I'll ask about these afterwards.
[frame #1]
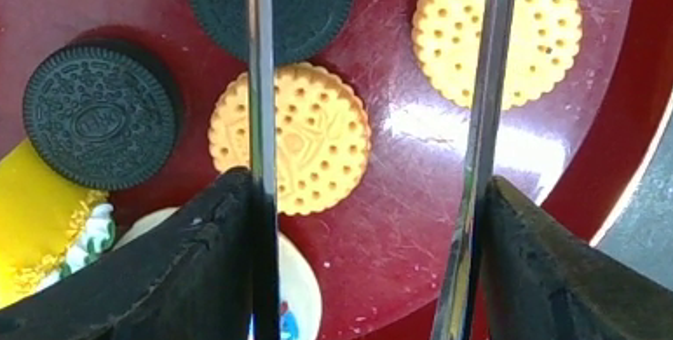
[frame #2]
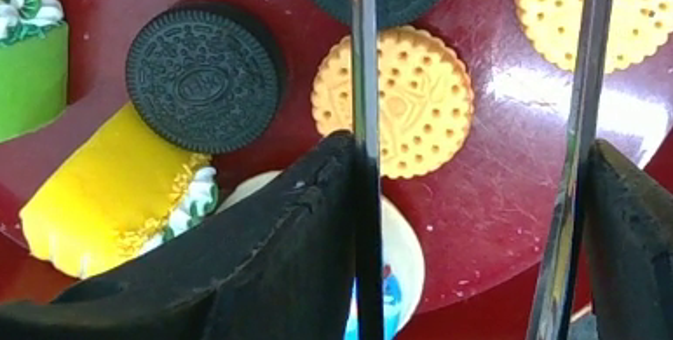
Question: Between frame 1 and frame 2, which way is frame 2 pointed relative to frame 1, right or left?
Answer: left

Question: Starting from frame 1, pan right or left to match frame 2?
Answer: left

